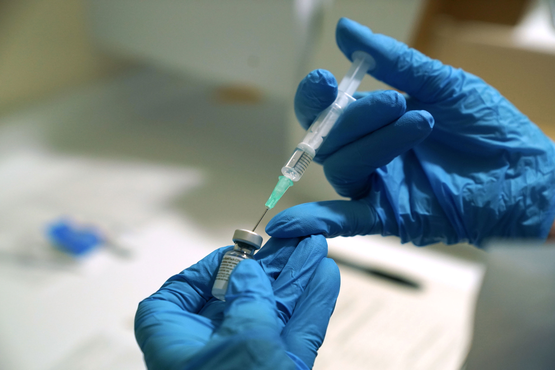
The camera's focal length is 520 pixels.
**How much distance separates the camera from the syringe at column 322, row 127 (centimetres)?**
29.7

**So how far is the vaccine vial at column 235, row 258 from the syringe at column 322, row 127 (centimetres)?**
9.2

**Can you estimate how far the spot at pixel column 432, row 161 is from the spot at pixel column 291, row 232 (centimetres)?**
10.5

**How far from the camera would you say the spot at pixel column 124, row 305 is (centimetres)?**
42.5

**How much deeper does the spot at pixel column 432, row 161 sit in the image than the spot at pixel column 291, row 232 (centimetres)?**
4.3

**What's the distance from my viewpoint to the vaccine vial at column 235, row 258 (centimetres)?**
25.6

